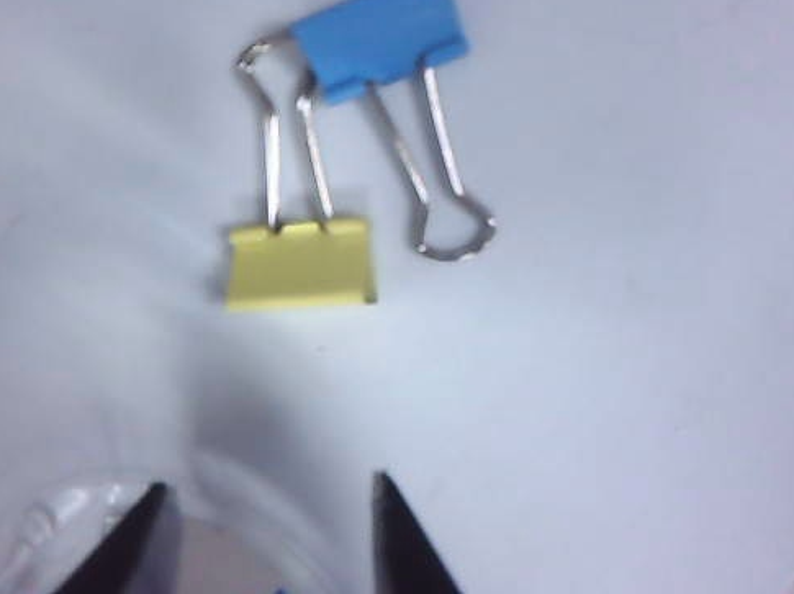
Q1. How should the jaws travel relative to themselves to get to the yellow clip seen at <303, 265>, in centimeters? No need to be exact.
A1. 0cm to the right, 1cm up, 4cm forward

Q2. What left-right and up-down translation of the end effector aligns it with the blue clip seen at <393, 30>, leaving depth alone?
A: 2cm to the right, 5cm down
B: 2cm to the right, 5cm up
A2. B

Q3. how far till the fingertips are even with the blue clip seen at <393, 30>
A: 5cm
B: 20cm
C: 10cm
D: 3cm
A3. A

